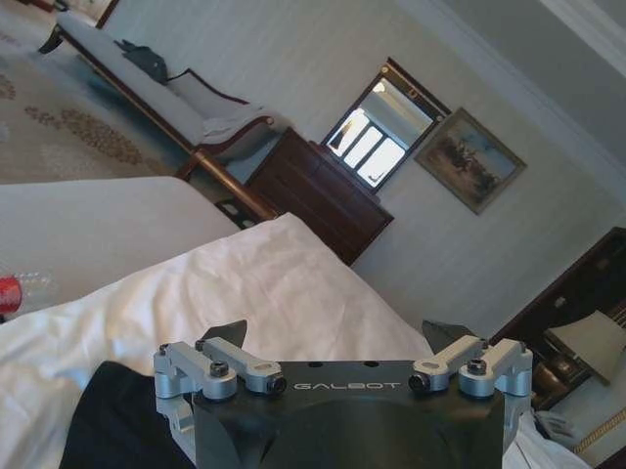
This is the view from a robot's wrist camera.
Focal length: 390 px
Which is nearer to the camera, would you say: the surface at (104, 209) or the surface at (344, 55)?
the surface at (104, 209)
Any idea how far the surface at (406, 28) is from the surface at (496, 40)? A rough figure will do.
approximately 0.8 metres
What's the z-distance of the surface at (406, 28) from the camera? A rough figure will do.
approximately 3.4 metres
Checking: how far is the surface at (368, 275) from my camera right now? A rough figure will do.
approximately 3.8 metres
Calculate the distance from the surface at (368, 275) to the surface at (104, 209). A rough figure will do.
approximately 3.0 metres
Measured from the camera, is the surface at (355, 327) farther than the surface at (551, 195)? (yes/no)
no
